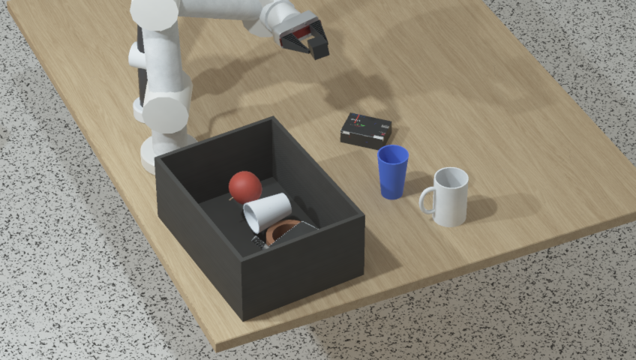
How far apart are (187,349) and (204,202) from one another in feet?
2.22

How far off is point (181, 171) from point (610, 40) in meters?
2.10

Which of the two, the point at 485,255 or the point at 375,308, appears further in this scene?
the point at 375,308

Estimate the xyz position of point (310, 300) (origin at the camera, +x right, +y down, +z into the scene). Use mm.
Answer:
(-15, 258, 4490)

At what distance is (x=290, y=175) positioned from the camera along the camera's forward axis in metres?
4.71

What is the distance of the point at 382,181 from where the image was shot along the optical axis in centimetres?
472.4

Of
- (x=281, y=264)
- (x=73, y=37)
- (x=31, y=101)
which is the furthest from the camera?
(x=31, y=101)

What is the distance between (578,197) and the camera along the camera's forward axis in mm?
4756

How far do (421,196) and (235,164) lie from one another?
1.411ft

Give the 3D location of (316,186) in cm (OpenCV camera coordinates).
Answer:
(-0.2, 1.4, 460.1)

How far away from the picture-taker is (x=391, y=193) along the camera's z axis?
4.74 metres

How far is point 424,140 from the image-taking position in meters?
4.92

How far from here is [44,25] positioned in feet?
17.32

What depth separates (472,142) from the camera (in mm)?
4912

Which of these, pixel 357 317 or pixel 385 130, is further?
pixel 357 317

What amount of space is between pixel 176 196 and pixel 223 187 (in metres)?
0.22

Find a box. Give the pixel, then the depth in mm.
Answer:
(366, 131), 4886 mm

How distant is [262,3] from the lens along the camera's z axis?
15.602 ft
